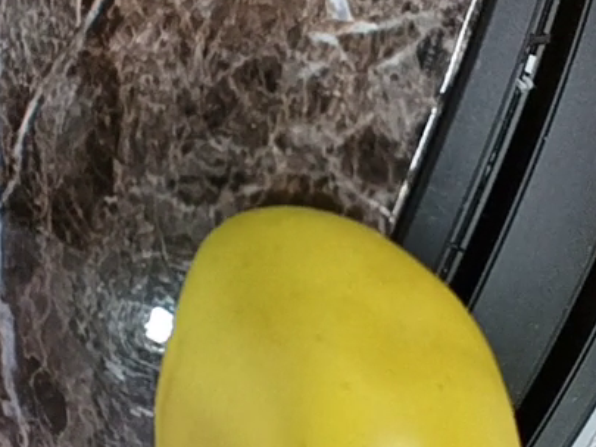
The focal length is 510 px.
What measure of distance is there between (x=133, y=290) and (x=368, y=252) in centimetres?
4.9

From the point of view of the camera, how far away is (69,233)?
9.4 cm

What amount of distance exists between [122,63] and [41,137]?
0.074 ft

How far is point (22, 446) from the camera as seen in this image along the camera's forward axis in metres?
0.10

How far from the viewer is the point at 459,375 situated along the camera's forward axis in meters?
0.06

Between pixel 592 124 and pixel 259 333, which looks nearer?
pixel 259 333

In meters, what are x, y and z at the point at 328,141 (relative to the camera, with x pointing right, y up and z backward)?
(0.005, 0.014, -0.088)

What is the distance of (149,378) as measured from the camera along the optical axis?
99 mm

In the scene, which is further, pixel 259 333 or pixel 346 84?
pixel 346 84

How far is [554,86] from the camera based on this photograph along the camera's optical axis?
84 mm

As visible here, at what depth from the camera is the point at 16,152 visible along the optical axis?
0.09m

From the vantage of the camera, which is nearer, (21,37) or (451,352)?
(451,352)

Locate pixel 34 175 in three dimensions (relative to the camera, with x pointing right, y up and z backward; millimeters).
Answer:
(-53, 10, -93)

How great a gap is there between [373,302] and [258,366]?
1.7 centimetres

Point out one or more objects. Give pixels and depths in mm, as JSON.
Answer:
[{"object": "large yellow fruit", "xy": [337, 418], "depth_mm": 55}, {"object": "black edge rail", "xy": [580, 152], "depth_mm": 85}]

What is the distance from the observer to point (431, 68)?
85 mm

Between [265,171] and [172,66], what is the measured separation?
0.085ft

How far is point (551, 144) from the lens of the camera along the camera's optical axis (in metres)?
0.09
